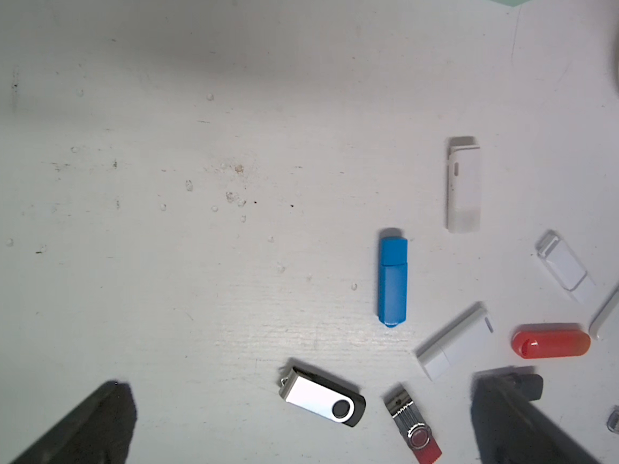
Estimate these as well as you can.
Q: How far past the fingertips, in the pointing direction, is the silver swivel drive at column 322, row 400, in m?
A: 0.081 metres
